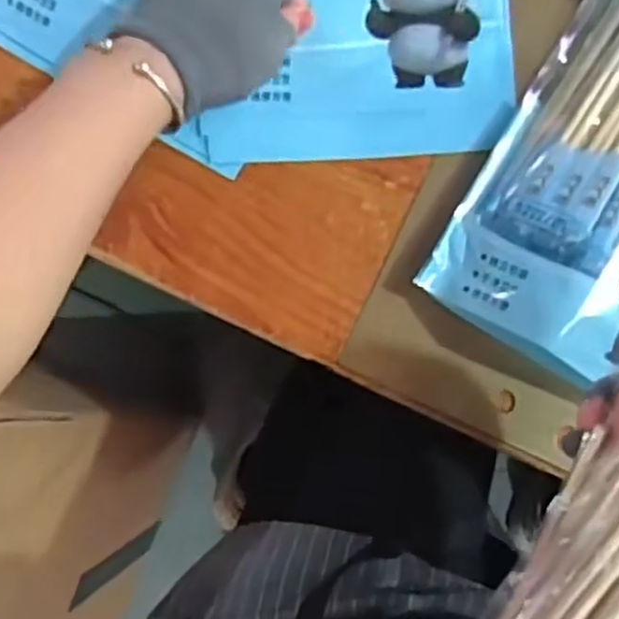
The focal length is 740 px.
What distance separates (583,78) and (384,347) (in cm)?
20.2

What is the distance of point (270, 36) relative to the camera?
42.7cm

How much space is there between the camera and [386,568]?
47.0 centimetres

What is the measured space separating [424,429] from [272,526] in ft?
0.402

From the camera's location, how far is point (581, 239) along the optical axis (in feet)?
1.347

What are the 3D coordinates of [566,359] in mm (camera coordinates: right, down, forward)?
(143, 28, 400)

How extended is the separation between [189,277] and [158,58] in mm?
141

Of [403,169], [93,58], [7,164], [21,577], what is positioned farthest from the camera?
[21,577]

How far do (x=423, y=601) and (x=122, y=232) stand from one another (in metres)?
0.299

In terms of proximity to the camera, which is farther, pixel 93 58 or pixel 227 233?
pixel 227 233

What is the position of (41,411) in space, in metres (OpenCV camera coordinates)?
(-0.199, 0.079, 0.578)

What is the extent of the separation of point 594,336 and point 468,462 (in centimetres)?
14.8

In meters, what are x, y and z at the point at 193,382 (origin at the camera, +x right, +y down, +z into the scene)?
(-0.147, 0.097, 0.974)

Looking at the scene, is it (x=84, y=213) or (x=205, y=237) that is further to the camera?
(x=205, y=237)

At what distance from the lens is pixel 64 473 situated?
0.607 metres

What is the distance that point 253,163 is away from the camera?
485mm

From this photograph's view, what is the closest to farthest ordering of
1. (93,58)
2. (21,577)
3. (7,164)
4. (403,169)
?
(7,164), (93,58), (403,169), (21,577)

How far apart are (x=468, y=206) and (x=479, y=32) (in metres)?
0.119

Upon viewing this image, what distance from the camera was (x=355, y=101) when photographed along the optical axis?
1.587ft

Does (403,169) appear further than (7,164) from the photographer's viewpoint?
Yes

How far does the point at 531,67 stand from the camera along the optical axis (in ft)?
1.541

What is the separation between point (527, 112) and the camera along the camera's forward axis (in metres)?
0.455

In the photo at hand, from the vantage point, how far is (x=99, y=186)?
0.365 meters
